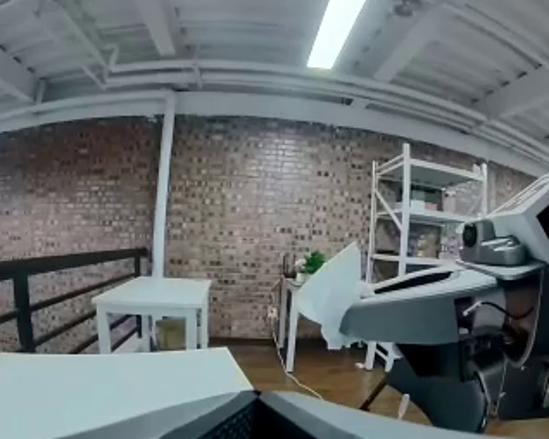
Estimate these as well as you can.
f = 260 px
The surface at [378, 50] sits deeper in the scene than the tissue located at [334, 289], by 1.9 m.
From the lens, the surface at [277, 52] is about 2.4 m away.
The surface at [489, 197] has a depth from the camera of 2.9 m.
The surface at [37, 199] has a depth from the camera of 2.2 m.
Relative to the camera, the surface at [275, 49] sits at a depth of 2.4 m.
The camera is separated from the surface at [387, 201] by 2.7 m.
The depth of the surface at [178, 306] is 1.2 m.
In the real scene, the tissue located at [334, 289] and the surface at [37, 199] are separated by 3.3 m, point to point.
